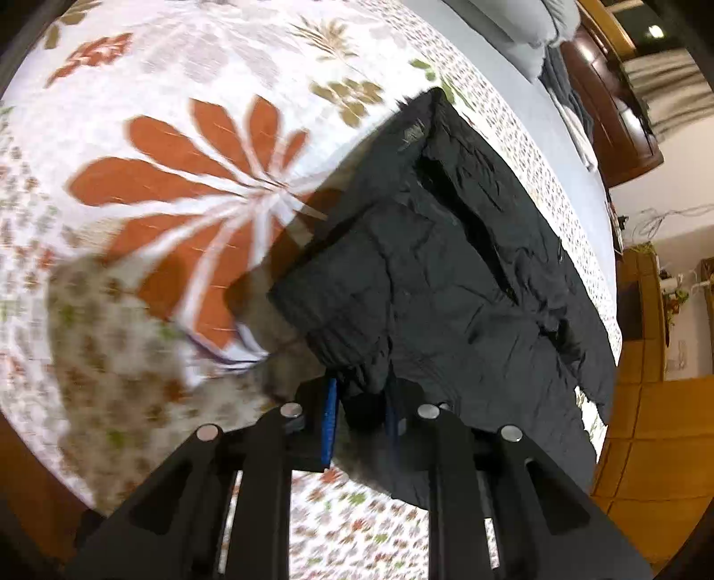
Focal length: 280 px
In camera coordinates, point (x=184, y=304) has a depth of 0.126 meters.
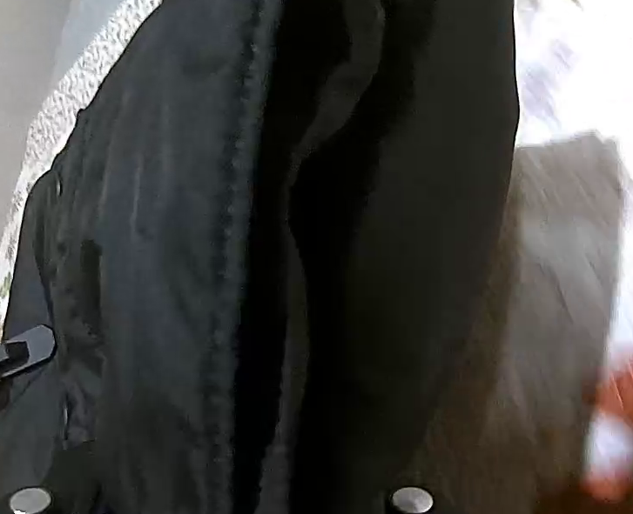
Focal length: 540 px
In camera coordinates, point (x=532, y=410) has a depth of 0.182 meters.
